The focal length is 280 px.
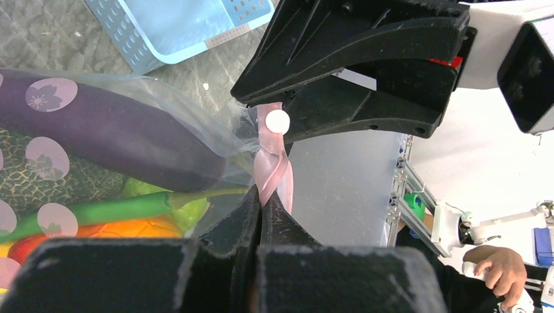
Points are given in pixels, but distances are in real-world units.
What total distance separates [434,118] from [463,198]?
1.90 metres

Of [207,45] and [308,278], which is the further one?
[207,45]

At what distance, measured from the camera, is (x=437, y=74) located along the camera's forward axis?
16.4 cm

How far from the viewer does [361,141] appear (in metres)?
0.70

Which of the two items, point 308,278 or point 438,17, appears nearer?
point 308,278

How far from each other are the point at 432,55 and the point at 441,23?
0.02 metres

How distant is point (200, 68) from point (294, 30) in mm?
280

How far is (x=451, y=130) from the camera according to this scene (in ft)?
4.52

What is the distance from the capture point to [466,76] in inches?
6.43

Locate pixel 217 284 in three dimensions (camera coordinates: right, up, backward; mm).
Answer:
(-10, -21, -46)

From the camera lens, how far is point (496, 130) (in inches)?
50.79

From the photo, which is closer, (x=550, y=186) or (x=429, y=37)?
(x=429, y=37)

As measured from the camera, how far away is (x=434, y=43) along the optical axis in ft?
0.43

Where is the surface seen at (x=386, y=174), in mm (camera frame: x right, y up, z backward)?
(303, -44, -775)

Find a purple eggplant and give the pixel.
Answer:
(112,127)

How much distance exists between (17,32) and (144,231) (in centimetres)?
24.1

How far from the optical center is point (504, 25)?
0.450 feet

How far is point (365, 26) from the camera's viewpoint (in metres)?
0.15

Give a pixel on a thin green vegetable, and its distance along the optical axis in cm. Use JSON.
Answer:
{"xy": [98, 211], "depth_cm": 24.5}
